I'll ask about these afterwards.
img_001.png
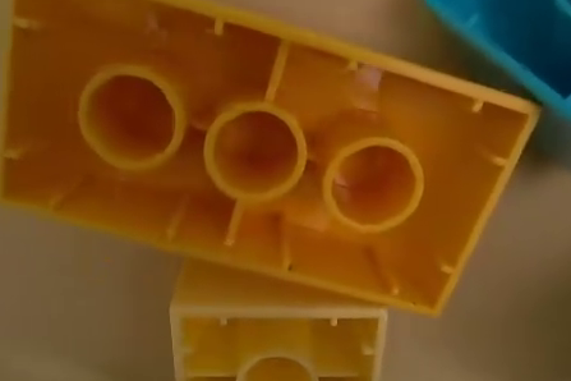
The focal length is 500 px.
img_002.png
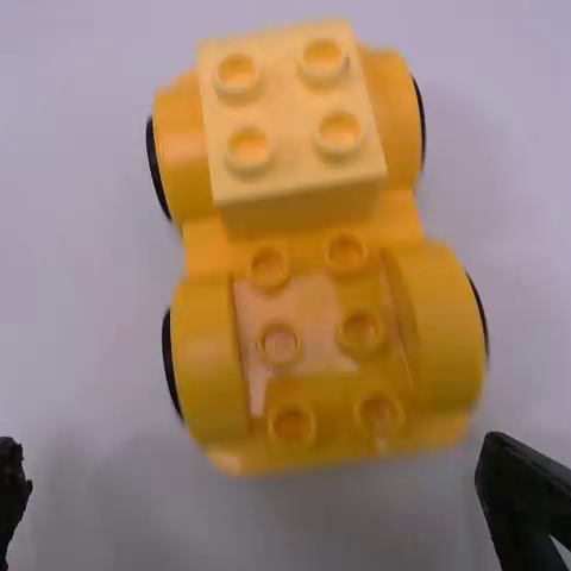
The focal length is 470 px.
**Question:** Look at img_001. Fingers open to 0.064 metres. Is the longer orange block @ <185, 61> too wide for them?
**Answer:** no

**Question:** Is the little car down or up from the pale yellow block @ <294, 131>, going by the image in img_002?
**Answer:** down

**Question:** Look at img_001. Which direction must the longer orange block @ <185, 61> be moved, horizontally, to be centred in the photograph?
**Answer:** right

